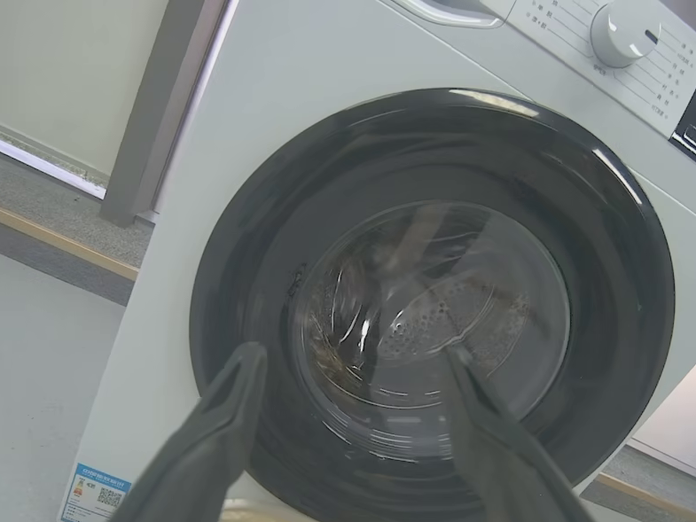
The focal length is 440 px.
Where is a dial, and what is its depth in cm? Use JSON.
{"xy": [624, 25], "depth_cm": 39.9}
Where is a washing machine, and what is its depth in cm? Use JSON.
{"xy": [502, 175], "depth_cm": 41.6}
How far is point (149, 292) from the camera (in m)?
0.451
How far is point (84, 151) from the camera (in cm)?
117.0
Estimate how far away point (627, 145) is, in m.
0.436
